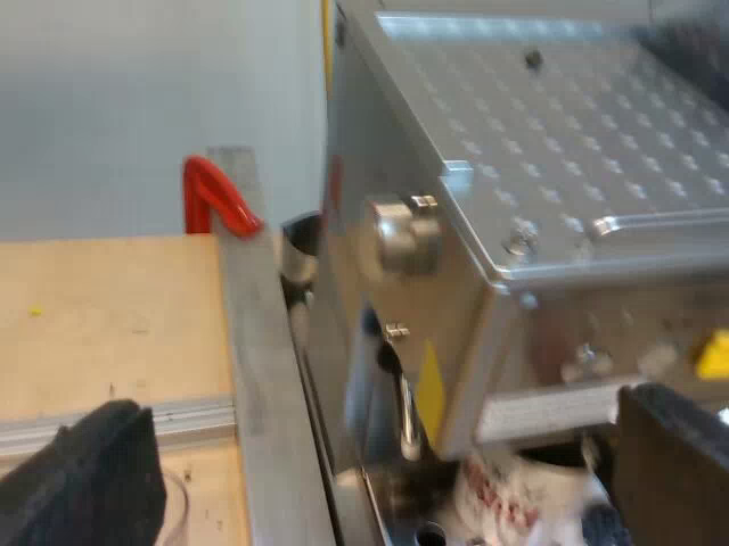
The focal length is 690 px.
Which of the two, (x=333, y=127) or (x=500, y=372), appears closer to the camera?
(x=500, y=372)

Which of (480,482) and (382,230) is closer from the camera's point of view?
(382,230)

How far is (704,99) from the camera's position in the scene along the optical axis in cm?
32.5

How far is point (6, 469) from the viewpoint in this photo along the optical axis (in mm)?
481

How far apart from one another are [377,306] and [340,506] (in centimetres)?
17.0

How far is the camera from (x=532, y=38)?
0.361m

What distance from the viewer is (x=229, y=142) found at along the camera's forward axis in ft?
3.337

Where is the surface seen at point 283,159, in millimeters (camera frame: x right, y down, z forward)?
(-140, -201, 1062)

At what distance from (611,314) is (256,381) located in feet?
1.086

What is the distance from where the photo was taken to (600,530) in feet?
1.365

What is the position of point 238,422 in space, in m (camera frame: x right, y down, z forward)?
(-0.095, 0.093, 0.487)

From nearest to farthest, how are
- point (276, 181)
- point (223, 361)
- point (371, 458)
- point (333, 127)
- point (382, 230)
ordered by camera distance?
point (382, 230)
point (333, 127)
point (371, 458)
point (223, 361)
point (276, 181)

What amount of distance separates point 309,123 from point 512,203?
84.0 cm

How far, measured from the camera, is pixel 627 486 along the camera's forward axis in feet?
0.385

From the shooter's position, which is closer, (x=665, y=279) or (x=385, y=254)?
(x=665, y=279)

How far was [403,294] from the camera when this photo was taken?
0.297 m

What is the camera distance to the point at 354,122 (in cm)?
35.5

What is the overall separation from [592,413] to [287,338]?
12.43 inches

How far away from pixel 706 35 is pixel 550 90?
0.087m

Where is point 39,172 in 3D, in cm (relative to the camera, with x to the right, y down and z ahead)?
(-46.3, -16.4, 96.4)

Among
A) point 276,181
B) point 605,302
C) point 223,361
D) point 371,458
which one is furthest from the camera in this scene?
point 276,181

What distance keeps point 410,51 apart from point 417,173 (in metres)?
0.092

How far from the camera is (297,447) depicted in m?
0.474
